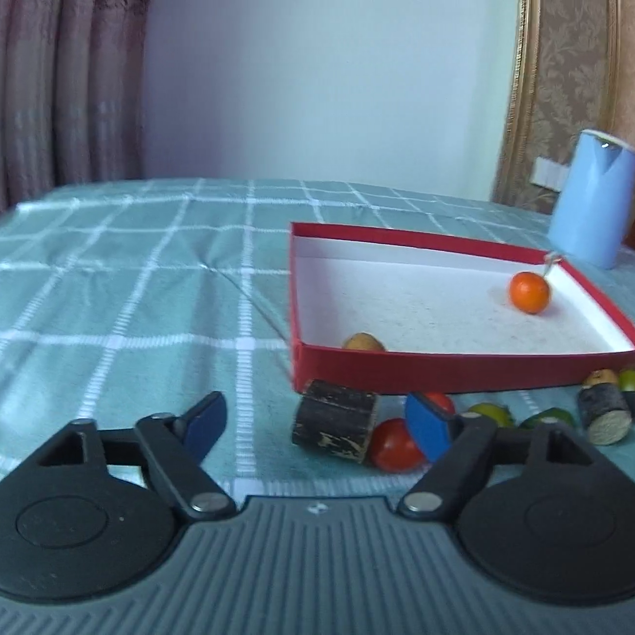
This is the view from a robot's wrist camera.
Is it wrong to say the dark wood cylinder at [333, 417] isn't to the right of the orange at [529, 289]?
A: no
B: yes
A
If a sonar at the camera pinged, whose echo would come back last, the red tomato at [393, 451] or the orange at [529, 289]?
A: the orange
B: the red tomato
A
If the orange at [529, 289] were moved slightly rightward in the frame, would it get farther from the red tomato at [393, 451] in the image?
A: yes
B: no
A
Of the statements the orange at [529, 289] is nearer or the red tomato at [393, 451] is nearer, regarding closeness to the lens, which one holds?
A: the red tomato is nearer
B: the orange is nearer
A
